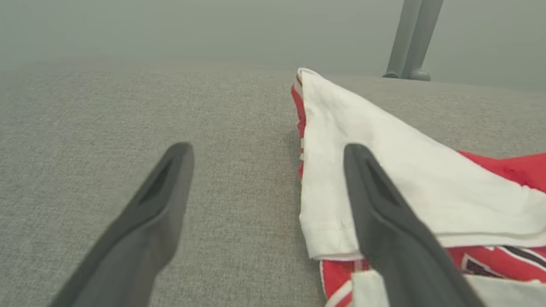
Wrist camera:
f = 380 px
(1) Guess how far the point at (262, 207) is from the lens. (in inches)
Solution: roughly 9.4 in
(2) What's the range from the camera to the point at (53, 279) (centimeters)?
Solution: roughly 19.3 cm
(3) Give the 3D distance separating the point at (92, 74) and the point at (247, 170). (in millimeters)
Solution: roughly 230 mm
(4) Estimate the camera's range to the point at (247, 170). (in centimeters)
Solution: roughly 26.4 cm
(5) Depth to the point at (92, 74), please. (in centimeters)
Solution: roughly 38.5 cm
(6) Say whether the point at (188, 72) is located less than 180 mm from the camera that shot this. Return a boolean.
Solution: false
